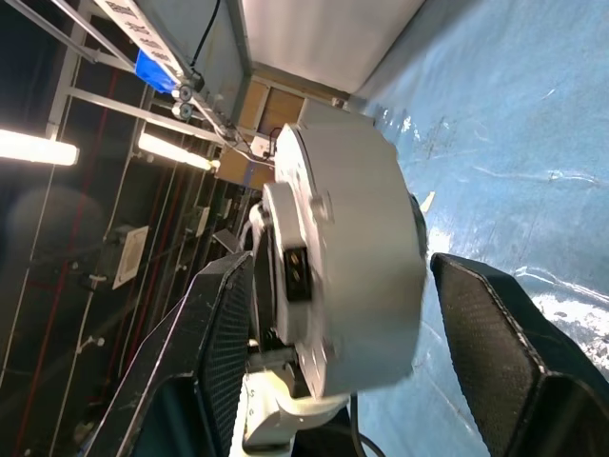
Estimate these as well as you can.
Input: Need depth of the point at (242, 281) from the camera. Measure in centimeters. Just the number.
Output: 8.2
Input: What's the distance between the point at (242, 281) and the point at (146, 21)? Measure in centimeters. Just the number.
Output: 47.0
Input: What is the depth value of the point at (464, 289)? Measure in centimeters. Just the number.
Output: 8.3
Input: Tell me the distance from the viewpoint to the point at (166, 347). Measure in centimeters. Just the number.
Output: 6.5
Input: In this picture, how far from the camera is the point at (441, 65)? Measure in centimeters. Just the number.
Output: 51.7
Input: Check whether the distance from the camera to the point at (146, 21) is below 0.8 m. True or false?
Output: True
